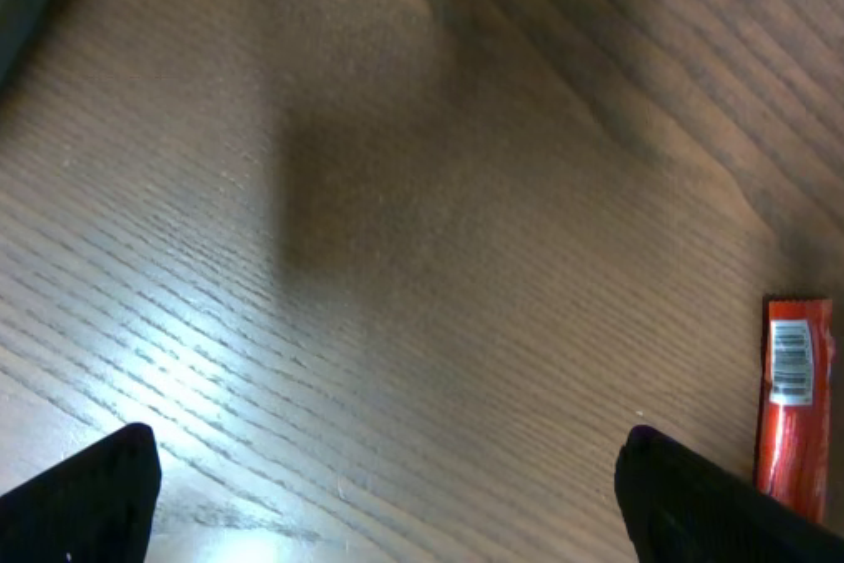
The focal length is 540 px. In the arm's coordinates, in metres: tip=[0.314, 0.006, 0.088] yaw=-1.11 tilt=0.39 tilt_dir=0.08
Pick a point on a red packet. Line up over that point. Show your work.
Red packet: at (799, 347)
Going straight down, the gripper lands at: (338, 330)
Gap right in the image ≈ 0.184 m
Gap up in the image ≈ -0.010 m
Image right, in the arm's axes = (cos(yaw), sin(yaw)) = (cos(-1.11), sin(-1.11)) = (0.445, -0.896)
Image up, in the arm's axes = (-sin(yaw), cos(yaw)) = (0.896, 0.445)
Move = gap right * image right + gap up * image up = 0.184 * (0.445, -0.896) + (-0.010) * (0.896, 0.445) = (0.073, -0.169) m
New position = tip + move = (0.314, 0.006) + (0.073, -0.169) = (0.387, -0.163) m
Length of the move = sqrt(0.073^2 + (-0.169)^2) = 0.184 m
Lined up before the move (within 0.02 m)? 0.184 >= 0.02, so no
